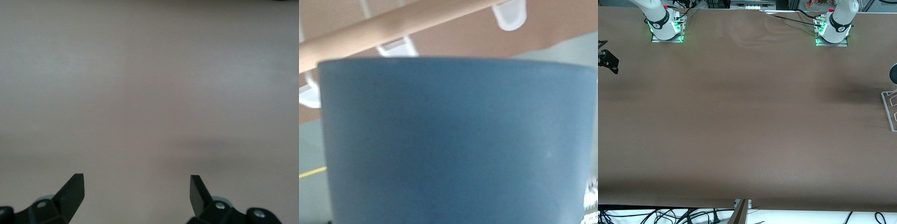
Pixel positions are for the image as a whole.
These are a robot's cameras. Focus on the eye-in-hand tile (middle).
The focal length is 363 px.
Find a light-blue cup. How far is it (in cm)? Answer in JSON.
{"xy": [457, 201], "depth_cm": 7.9}
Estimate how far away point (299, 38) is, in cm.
36.8
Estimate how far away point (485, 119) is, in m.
0.074
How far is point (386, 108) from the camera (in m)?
0.074
